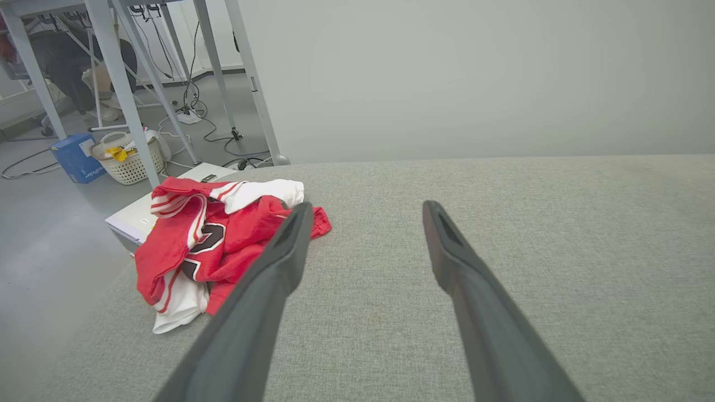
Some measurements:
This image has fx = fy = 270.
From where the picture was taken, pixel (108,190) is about 1.097 m away.
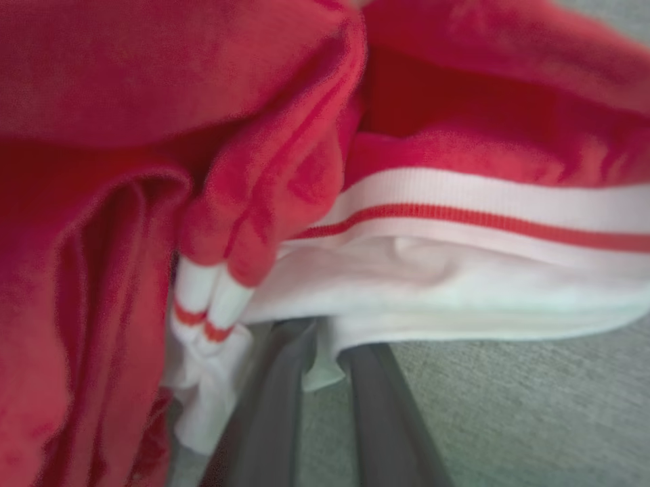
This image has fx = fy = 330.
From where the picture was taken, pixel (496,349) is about 0.090 m away.
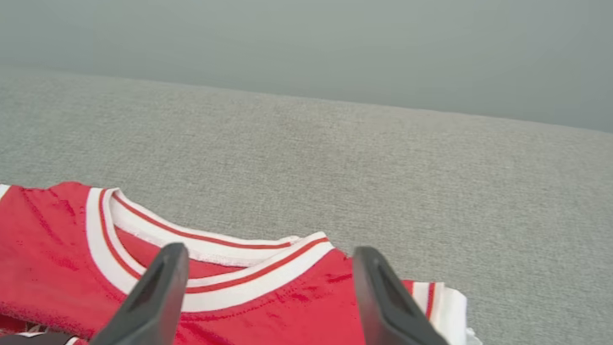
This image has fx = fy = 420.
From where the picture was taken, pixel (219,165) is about 0.304 m away.
